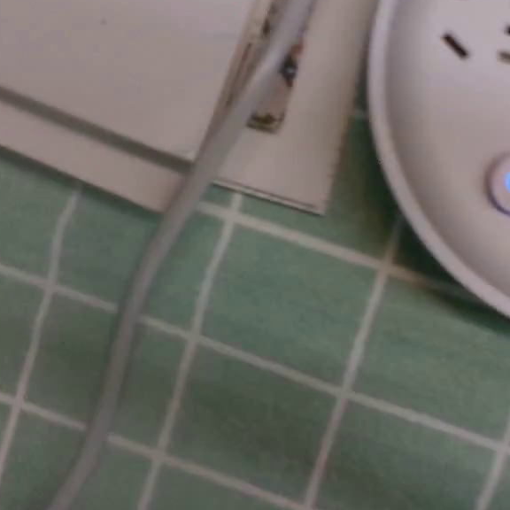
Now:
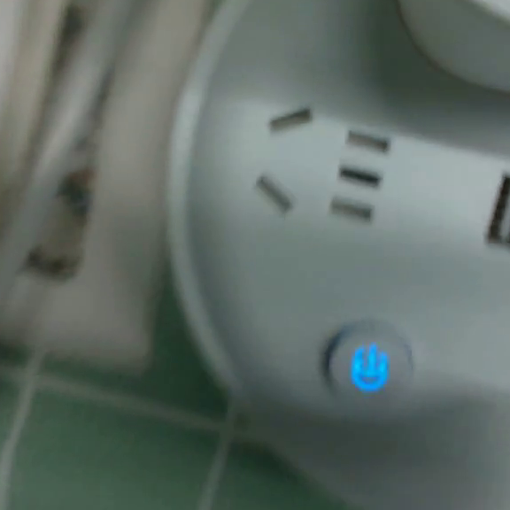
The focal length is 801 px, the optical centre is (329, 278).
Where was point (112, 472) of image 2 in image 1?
[289, 295]
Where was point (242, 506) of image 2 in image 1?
[392, 327]
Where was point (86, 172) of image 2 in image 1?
[299, 47]
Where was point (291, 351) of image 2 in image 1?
[458, 170]
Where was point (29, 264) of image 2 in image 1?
[245, 120]
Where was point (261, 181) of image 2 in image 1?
[446, 35]
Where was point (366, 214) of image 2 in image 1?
out of view
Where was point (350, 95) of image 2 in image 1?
out of view
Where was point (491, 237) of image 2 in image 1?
out of view
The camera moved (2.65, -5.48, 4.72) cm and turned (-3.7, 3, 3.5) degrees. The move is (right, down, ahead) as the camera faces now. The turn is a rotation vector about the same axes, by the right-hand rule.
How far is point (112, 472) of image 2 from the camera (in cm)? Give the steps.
Same point in image 1: (289, 295)
Lens distortion: small
Corrected for the turn = (289, 295) rotated by (3.7, -3, -3.5) degrees = (246, 247)
Shift in y = 247 - 472 = -225 px
Pixels from centre = 247 - 278 = -31 px
Depth = (focal length * move down - pixels from centre * move ahead) / shift = (801 * (-5.48) - (-31) * 4.72) / (-225) = (-4389.48 - (-146.32)) / (-225) = -4243.16 / (-225) = 18.9 cm
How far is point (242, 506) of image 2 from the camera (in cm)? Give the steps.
Same point in image 1: (392, 327)
Lens distortion: small
Corrected for the turn = (392, 327) rotated by (3.7, -3, -3.5) degrees = (351, 273)
Shift in y = 273 - 506 = -233 px
Pixels from centre = 273 - 278 = -5 px
Depth = (focal length * move down - pixels from centre * move ahead) / shift = (801 * (-5.48) - (-5) * 4.72) / (-233) = (-4389.48 - (-23.6)) / (-233) = -4365.88 / (-233) = 18.7 cm
